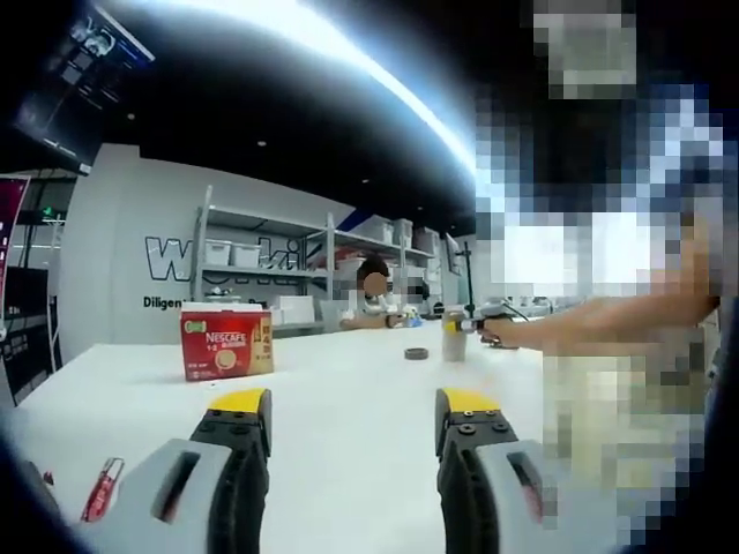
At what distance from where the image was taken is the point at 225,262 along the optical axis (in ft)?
6.58

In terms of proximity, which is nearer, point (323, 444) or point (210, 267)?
point (323, 444)

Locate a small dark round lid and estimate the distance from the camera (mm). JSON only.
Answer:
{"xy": [416, 353], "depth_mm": 736}

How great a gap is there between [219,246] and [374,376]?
1.99 m

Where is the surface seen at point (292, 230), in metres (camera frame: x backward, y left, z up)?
(-2.811, 0.820, 0.595)

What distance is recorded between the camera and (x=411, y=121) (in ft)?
6.78

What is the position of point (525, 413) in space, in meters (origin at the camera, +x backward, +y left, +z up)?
(-0.276, -0.260, -0.211)

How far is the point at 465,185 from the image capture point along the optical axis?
332.7 cm

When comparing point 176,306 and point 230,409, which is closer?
point 230,409

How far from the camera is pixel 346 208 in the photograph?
3.92m

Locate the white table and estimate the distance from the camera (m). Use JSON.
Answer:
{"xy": [346, 381], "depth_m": 0.549}

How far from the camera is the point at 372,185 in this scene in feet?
10.95

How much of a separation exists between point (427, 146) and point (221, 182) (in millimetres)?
2494

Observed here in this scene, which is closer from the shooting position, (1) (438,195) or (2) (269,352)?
(2) (269,352)

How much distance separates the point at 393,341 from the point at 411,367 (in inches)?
17.84

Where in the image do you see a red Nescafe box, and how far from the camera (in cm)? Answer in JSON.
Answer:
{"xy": [226, 342], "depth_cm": 52.0}

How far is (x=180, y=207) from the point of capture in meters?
2.07

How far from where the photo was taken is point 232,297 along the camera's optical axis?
78.35 inches

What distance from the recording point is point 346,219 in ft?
12.84

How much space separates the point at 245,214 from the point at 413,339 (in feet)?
6.45
